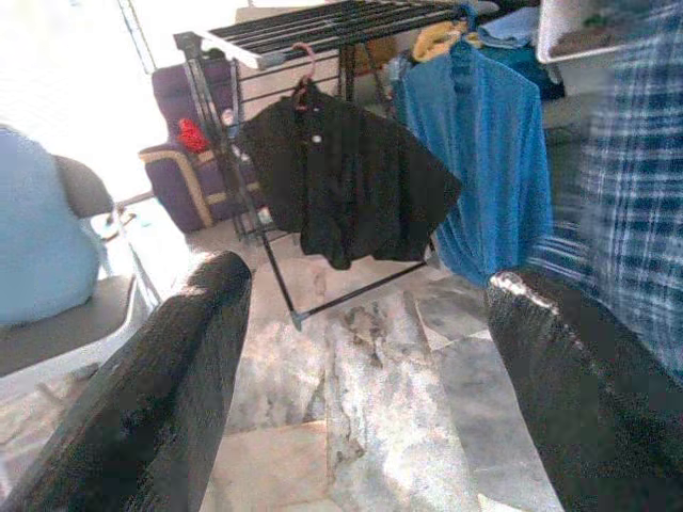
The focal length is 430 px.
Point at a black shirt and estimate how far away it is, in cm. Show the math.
Pixel: (342, 187)
Edge pixels: (267, 106), (422, 255)
Apparent size = sqrt((422 - 267)^2 + (255 - 106)^2) = 215 px
Real size ≈ 44.2 cm
Depth = focal length * real size / apparent size = 430 * 44.2 / 215 = 88.4 cm
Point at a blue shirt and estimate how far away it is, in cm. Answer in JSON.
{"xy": [480, 160], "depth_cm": 95.1}
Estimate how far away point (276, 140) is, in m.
0.86
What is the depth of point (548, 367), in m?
0.08
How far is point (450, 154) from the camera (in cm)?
103.9
